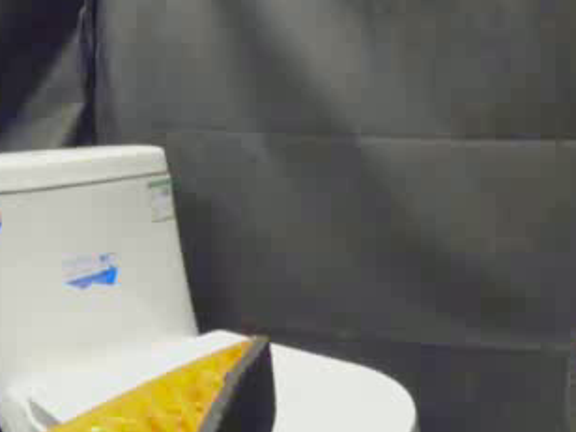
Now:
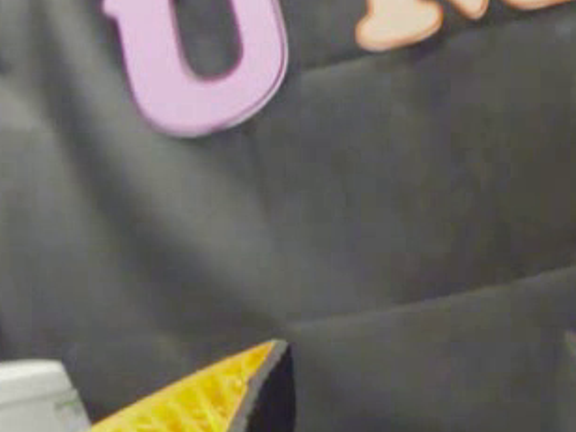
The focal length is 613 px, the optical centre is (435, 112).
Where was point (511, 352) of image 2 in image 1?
[546, 205]
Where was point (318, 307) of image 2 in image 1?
[392, 127]
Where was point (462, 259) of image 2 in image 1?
[522, 111]
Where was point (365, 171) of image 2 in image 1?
[459, 20]
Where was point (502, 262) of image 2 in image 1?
[554, 122]
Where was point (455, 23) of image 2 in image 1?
out of view
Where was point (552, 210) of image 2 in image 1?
out of view
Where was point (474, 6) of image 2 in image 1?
out of view
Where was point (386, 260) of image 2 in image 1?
[457, 100]
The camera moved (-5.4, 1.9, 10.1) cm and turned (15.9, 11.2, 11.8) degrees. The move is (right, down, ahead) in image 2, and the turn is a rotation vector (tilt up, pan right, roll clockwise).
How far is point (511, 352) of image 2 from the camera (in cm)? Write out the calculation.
Same point in image 1: (546, 205)
Lens distortion: too large to triangulate
Estimated depth ≈ 67.6 cm
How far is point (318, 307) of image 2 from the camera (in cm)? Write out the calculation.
Same point in image 1: (392, 127)
Lens distortion: too large to triangulate
Estimated depth ≈ 70.6 cm
